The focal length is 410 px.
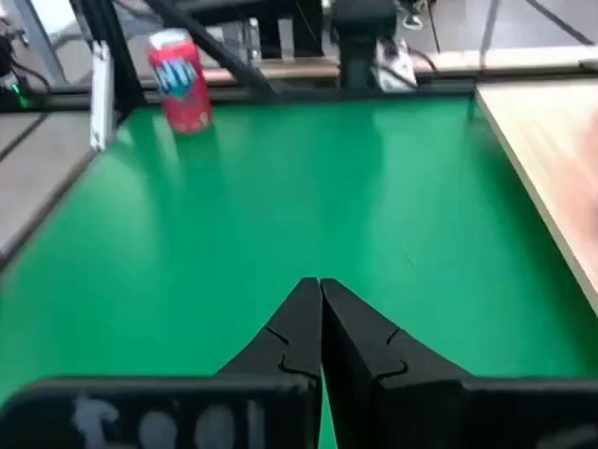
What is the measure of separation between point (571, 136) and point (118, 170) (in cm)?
51.6

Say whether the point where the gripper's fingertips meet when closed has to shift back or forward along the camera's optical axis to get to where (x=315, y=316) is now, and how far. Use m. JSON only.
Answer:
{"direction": "back", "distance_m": 0.029}

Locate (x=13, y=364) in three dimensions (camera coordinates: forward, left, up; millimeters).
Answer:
(315, 234, -115)

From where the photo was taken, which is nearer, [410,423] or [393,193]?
[410,423]

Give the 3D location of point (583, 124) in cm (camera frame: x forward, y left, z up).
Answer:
(42.9, -29.6, 10.4)

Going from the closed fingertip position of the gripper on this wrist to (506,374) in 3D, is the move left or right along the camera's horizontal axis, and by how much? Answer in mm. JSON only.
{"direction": "right", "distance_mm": 140}

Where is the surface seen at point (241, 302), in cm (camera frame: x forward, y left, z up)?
(34.7, 5.0, -6.7)

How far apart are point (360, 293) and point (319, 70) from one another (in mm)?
427

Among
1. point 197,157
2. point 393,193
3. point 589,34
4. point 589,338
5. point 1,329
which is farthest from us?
point 589,34

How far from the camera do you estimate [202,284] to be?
364 millimetres

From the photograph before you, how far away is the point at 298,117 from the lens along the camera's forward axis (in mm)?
576

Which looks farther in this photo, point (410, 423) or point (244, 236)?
point (244, 236)

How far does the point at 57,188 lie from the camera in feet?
1.614

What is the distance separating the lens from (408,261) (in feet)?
1.212

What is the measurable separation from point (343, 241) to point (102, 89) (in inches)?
16.62

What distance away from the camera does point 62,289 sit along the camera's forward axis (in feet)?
1.218

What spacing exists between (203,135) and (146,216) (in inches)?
6.64

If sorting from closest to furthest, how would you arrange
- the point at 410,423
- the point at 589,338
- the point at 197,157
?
1. the point at 410,423
2. the point at 589,338
3. the point at 197,157

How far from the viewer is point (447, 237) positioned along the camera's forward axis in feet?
1.270

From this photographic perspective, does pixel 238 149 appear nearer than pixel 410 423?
No

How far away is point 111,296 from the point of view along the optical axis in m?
0.361

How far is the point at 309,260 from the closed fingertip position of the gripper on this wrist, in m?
0.270

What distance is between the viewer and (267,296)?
35.1cm

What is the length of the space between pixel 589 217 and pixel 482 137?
0.664ft

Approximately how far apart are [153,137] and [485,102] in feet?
1.423

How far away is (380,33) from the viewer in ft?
1.815

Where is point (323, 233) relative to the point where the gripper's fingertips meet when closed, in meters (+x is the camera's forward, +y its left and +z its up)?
(0.293, -0.018, 0.010)
